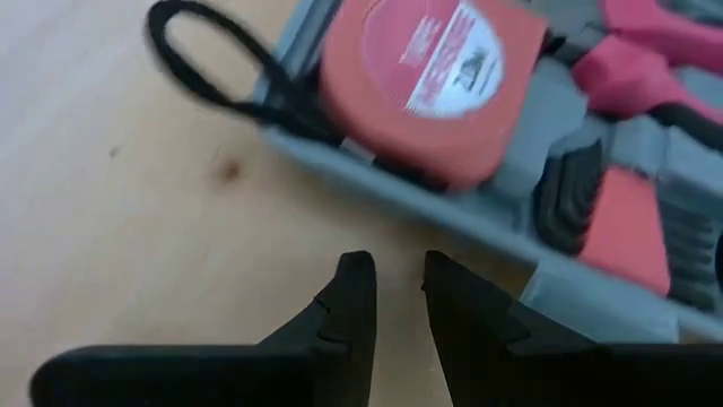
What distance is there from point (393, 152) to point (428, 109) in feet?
0.04

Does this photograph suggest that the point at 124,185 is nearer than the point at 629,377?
No

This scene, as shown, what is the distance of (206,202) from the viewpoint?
0.10 meters

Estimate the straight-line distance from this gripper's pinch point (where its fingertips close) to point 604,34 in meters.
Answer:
0.10

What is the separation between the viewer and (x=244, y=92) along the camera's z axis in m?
0.11

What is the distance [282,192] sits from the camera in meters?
0.10

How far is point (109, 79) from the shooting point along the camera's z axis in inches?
4.01

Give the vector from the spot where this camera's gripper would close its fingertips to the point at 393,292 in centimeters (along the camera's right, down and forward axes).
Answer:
(-0.2, 0.4, -0.9)

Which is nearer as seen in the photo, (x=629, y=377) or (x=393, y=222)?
(x=629, y=377)

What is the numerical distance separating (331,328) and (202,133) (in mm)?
69

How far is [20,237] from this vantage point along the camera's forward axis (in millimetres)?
89

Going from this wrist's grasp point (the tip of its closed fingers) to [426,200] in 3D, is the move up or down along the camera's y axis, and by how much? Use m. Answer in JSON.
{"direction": "up", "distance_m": 0.021}

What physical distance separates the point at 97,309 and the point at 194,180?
0.04 meters

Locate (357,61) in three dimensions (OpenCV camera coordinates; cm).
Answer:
(-0.2, -3.5, 8.7)

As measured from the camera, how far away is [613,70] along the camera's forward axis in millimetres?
104

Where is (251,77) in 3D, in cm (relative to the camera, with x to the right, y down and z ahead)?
(-3.4, -3.9, 10.9)

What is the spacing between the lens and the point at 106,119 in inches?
3.89

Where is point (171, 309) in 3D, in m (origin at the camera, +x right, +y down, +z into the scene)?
(-0.048, 0.025, 0.090)

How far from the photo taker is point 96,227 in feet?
0.30

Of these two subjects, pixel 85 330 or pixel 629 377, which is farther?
pixel 85 330

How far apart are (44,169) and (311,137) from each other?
0.07 meters

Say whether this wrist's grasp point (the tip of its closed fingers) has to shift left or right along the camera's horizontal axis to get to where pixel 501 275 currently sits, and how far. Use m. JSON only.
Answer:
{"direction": "right", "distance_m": 0.030}

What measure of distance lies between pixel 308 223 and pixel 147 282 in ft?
0.14

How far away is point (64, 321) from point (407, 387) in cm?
8.7

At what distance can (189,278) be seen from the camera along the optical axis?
9.2cm
